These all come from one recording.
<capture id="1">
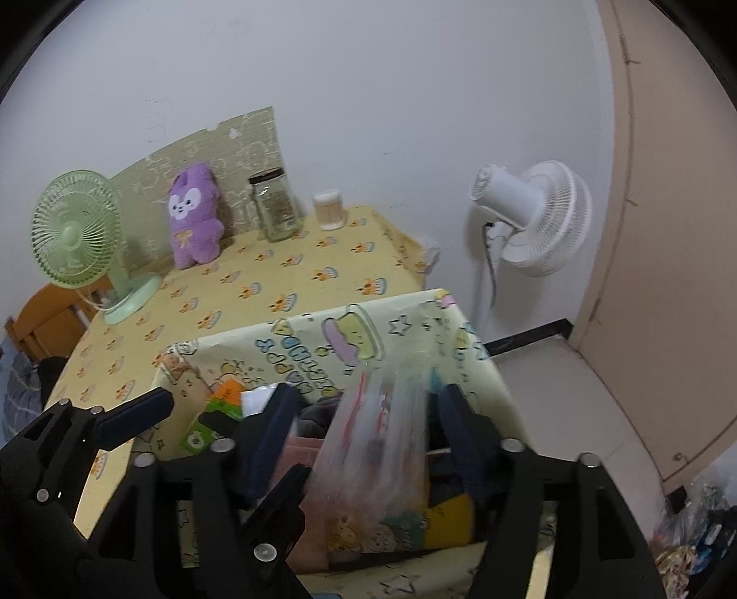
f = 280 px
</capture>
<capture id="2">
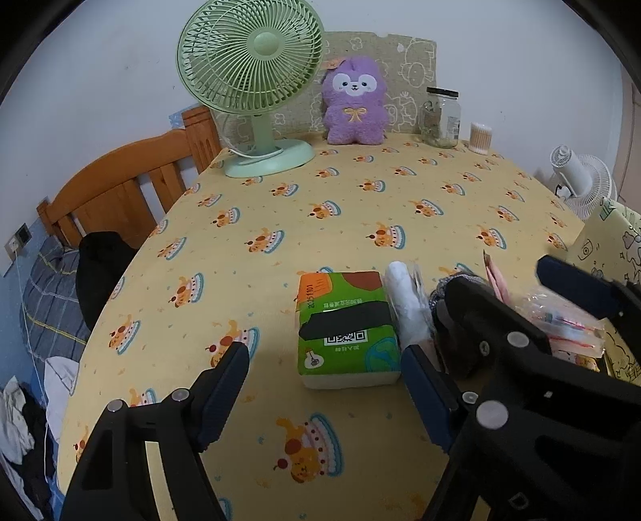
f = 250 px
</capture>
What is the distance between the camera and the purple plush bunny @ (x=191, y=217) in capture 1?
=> around 475 mm
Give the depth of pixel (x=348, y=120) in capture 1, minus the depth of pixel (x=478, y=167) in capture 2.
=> 135 mm
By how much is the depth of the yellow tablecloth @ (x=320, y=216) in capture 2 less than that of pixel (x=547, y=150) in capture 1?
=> 330 mm
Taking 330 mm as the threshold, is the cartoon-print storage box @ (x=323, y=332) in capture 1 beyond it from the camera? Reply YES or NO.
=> NO
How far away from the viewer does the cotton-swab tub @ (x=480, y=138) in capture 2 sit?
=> around 441 mm
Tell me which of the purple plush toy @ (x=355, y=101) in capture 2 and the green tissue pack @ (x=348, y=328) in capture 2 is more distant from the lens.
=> the purple plush toy
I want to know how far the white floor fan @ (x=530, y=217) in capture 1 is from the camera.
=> around 511 mm
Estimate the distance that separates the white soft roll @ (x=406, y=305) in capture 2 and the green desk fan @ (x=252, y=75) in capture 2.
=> around 324 mm
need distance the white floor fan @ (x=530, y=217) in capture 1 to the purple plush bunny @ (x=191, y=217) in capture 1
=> around 713 mm
